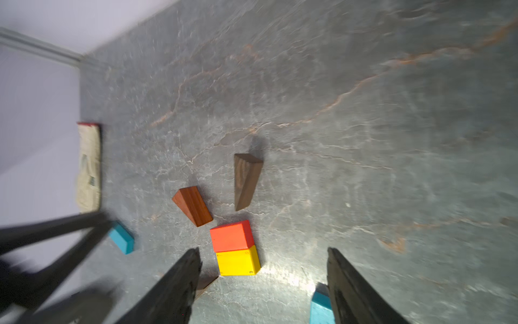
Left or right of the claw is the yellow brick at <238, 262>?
Left.
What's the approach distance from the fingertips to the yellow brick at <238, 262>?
About 8.5 cm.
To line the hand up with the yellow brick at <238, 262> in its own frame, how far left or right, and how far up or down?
2.7 cm to the left; 11.9 cm down.
